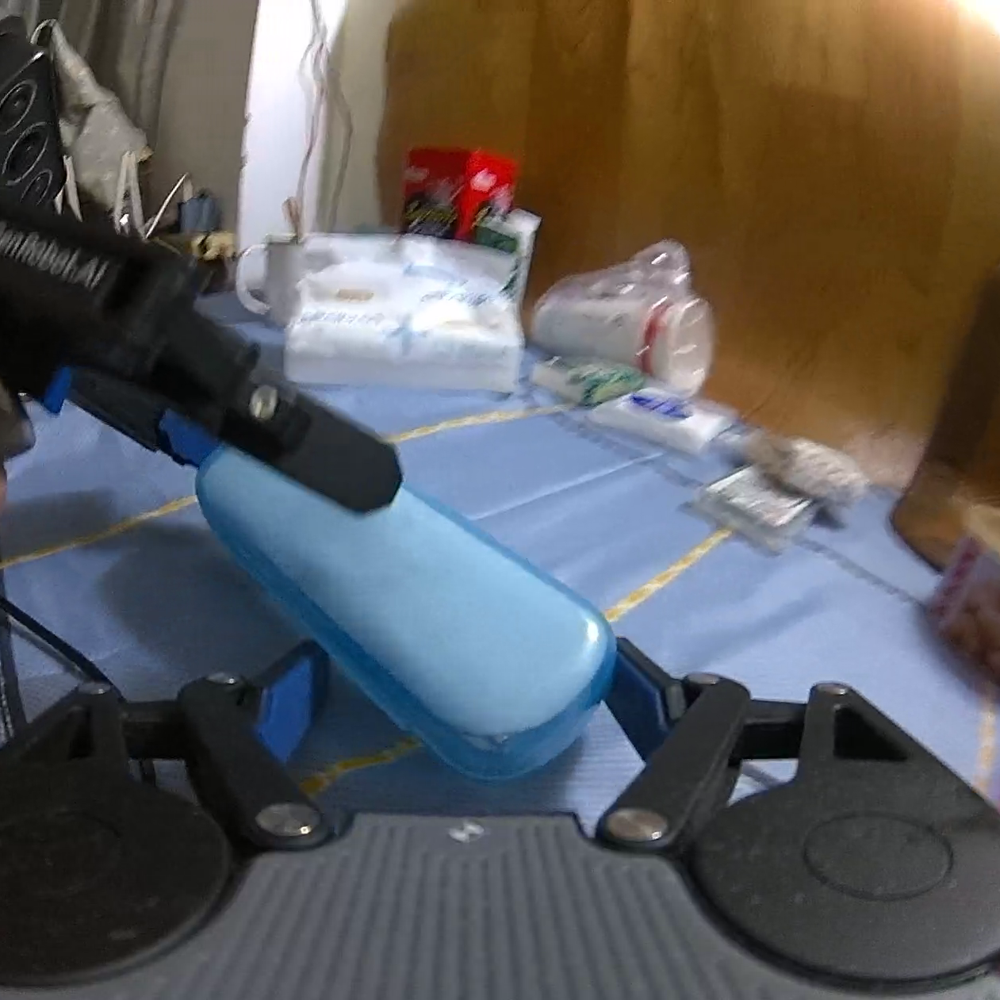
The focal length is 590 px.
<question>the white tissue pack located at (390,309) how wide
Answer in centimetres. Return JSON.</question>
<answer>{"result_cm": 15}</answer>
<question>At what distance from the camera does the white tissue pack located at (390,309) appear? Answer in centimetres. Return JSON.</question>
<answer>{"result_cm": 37}</answer>
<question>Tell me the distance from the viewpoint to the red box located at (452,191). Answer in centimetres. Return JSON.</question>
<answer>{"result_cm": 50}</answer>
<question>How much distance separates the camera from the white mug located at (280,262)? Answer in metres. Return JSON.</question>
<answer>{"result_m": 0.48}</answer>
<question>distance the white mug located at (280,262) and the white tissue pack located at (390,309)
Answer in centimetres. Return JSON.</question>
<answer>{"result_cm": 18}</answer>
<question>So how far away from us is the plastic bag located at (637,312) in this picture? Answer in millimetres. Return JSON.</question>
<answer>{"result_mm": 451}</answer>
